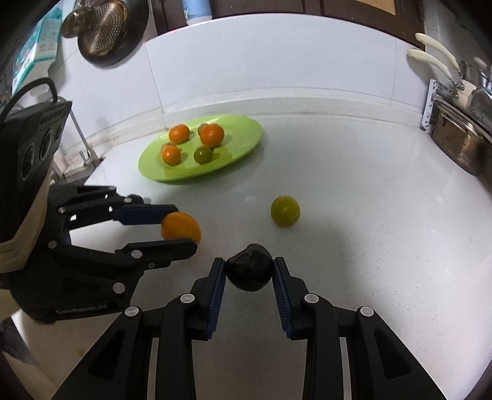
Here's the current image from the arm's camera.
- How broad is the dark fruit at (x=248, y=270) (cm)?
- 2.9 cm
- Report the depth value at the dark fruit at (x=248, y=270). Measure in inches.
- 4.1 in
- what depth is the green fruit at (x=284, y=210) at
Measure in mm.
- 170 mm
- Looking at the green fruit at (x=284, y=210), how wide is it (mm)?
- 28 mm
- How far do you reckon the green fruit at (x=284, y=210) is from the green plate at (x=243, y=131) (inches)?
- 7.9 in
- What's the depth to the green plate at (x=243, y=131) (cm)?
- 30.9 cm
